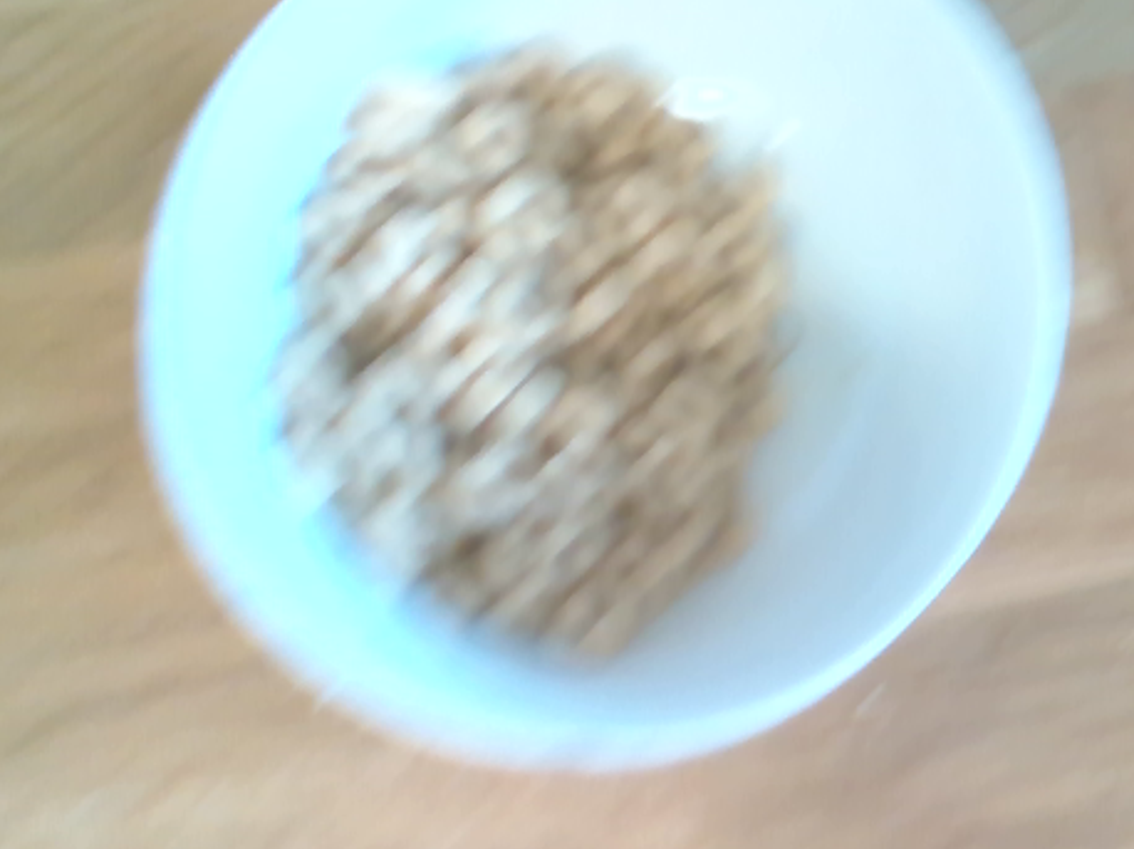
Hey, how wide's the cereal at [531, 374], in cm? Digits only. 9.0
